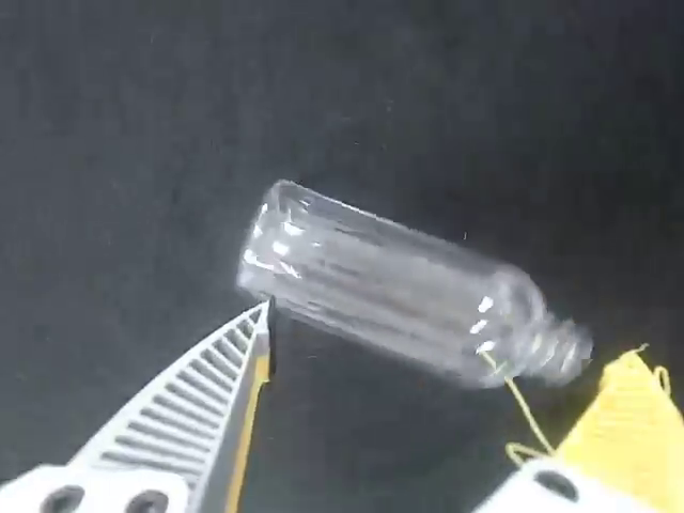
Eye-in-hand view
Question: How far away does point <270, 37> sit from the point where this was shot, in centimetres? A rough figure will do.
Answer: around 17 centimetres

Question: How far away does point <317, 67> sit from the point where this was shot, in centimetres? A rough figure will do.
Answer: around 17 centimetres

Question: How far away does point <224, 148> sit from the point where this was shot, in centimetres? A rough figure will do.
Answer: around 18 centimetres

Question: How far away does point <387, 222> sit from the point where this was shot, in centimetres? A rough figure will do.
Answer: around 18 centimetres

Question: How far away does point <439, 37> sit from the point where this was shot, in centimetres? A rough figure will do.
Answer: around 16 centimetres

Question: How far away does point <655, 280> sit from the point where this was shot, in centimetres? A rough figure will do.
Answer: around 16 centimetres

